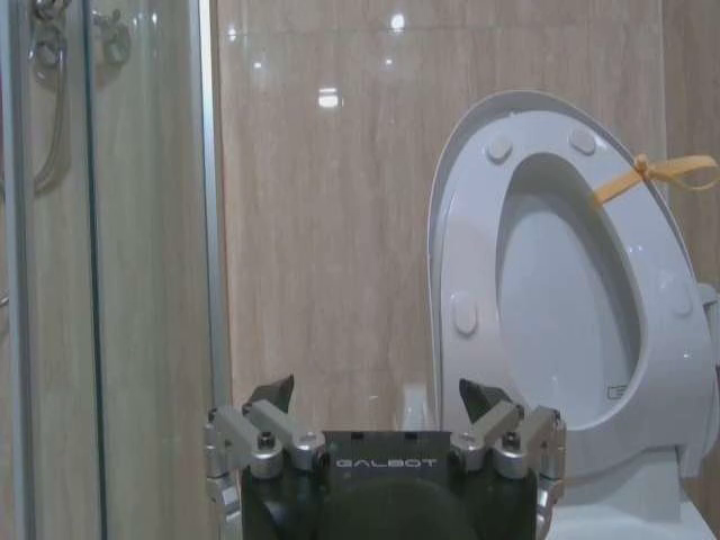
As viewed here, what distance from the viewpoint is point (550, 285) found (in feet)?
1.88

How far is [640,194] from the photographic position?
52.9cm

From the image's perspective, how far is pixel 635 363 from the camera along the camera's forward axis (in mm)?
524

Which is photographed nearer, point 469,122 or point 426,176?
point 469,122

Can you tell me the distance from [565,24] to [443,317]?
28.65 inches

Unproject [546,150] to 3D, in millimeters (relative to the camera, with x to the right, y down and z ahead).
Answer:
(284, -148, 551)

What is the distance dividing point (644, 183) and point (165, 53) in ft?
2.79

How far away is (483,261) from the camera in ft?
1.67

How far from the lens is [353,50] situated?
2.731ft

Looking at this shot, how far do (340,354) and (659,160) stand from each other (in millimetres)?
845

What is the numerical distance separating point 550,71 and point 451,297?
0.63 metres

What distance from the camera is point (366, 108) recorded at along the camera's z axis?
830 mm

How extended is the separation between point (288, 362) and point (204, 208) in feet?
0.97

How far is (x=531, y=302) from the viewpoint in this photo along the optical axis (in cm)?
57.0

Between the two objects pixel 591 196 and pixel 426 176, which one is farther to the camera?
pixel 426 176

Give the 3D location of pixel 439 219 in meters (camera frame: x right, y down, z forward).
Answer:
(0.115, -0.065, 0.535)

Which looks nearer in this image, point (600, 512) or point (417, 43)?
point (600, 512)

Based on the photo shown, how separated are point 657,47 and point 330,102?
79.8 centimetres

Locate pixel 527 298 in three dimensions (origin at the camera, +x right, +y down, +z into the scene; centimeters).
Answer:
(26.3, 2.4, 57.1)

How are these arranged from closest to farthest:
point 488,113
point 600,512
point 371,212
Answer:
point 600,512
point 488,113
point 371,212

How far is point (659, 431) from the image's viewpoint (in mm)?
481

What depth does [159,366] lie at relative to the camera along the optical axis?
601mm

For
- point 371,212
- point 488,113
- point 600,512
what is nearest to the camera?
point 600,512
